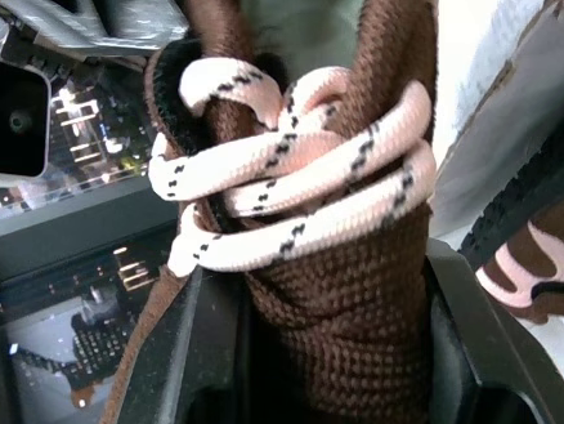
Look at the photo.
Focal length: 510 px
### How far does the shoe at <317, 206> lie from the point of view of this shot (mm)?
~64 millimeters.

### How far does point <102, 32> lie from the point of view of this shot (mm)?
~95 millimeters.

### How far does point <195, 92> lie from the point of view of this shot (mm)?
~69 millimeters.

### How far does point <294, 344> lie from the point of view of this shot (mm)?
~68 millimeters.

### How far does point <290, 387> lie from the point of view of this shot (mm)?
~70 millimeters.

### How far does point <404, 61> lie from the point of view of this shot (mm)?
~65 millimeters.

